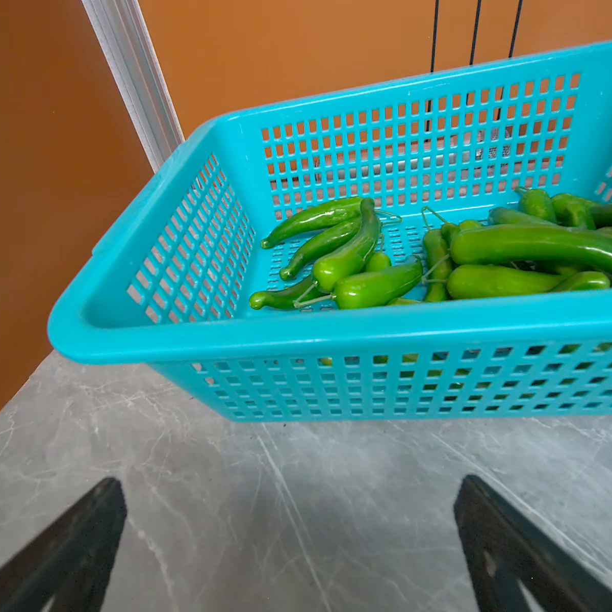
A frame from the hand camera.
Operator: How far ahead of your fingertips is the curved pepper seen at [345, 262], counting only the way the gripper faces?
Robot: I'd say 14.3 cm.
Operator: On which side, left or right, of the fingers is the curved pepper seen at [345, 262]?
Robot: Should be right.
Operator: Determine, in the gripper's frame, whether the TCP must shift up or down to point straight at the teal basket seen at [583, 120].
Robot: The gripper should go up.
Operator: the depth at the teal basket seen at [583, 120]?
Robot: I'd say 26.7 cm.
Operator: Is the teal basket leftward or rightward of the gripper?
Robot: Right.
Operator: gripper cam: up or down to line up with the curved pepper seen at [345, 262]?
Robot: Go up.
